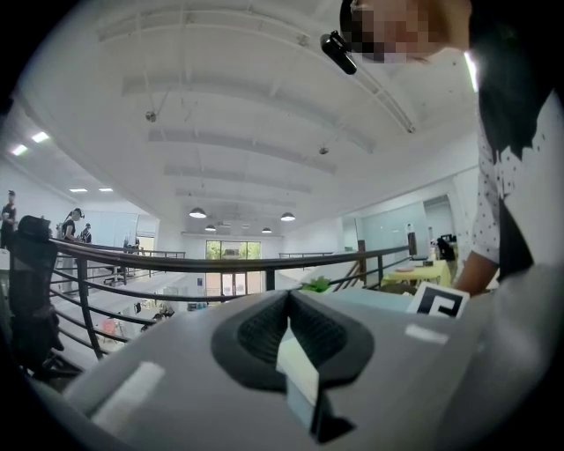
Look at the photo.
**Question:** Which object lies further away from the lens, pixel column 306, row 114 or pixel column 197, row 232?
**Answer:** Pixel column 197, row 232.

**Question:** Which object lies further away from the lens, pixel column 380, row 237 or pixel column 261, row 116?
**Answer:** Pixel column 380, row 237.

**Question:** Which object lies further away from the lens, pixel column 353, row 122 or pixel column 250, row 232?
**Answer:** Pixel column 250, row 232.

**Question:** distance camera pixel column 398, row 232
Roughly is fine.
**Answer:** 380 centimetres.

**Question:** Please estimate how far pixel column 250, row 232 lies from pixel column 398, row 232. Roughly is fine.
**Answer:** 639 centimetres.

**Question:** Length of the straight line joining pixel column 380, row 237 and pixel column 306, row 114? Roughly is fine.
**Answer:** 473 centimetres.

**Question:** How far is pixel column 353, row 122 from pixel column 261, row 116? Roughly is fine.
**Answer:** 204 centimetres.

